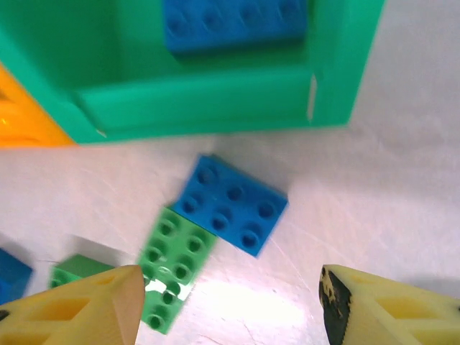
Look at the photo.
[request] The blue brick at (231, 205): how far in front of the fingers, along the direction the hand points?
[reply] 1.9 inches.
